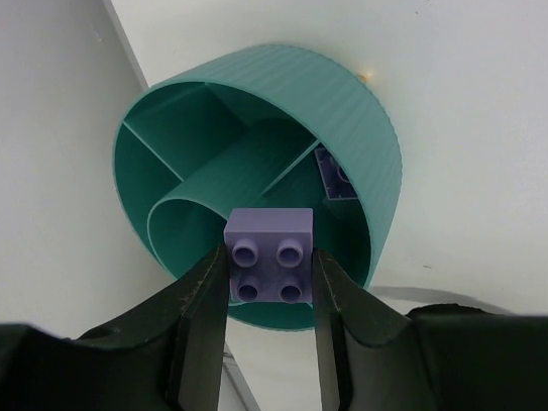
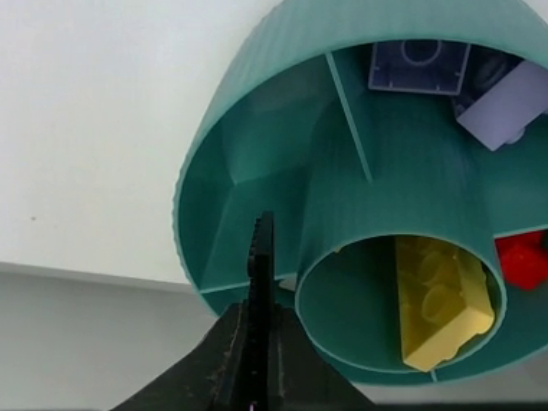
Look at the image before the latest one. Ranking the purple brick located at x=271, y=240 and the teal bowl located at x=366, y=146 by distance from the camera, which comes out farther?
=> The teal bowl
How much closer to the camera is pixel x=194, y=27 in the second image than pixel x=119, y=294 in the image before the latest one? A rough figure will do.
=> 141 mm
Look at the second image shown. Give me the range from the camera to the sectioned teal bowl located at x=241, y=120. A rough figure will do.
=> Approximately 233 mm
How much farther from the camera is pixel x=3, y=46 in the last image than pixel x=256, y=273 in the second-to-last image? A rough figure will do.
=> 116 mm
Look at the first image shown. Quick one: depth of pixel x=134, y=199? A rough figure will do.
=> Approximately 231 mm
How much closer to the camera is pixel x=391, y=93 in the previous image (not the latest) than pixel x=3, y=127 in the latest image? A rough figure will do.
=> 67 mm
